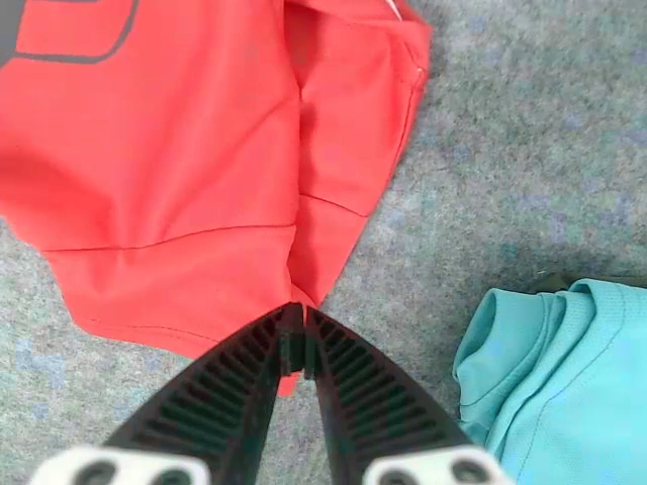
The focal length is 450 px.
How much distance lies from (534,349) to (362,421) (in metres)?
0.119

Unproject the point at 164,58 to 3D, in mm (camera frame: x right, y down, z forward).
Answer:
(-64, -71, 175)

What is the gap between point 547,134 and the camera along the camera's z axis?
0.611 feet

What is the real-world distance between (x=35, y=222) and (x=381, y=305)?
0.508ft

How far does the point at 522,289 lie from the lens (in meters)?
0.212

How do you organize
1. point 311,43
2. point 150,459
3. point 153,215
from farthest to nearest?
point 153,215 → point 311,43 → point 150,459

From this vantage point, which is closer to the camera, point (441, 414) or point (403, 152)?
point (441, 414)

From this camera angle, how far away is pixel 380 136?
7.31 inches

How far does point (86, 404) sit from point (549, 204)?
24.8 centimetres

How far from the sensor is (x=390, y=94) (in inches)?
7.06

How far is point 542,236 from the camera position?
20.2 cm

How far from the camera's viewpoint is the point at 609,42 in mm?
173

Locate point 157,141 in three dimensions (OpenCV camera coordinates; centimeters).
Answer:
(-7.2, -4.1, 18.6)

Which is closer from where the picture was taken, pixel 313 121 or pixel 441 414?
pixel 441 414

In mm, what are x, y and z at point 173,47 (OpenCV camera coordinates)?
(-60, -74, 173)

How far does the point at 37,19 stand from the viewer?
0.170 m

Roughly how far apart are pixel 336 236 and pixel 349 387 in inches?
4.36

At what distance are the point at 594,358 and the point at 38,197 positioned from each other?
232 mm

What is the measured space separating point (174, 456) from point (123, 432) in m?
0.012

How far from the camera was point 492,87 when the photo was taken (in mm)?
179

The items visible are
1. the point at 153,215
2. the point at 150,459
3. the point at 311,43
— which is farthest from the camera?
the point at 153,215

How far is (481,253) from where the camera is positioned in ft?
0.675

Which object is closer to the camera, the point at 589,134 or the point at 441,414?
the point at 441,414
